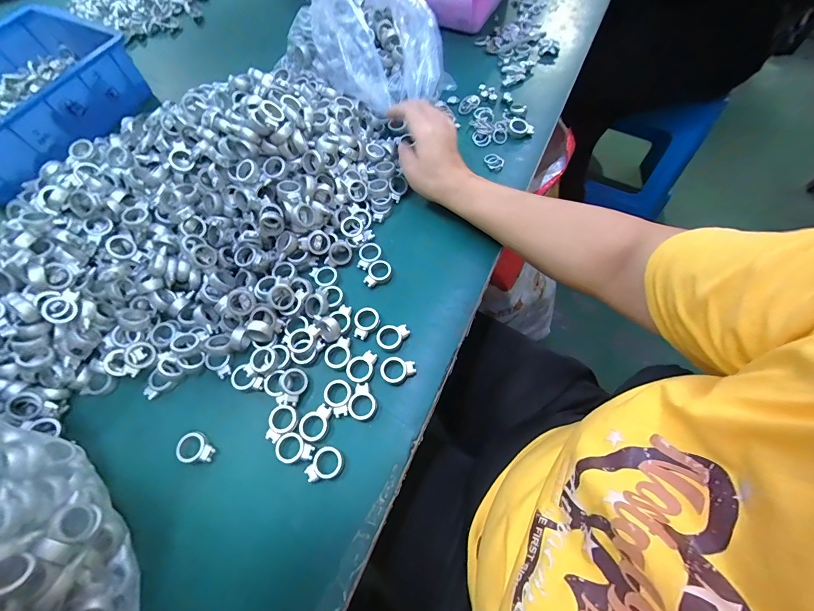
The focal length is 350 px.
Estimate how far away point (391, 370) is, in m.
0.34
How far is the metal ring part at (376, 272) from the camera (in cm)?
39.2
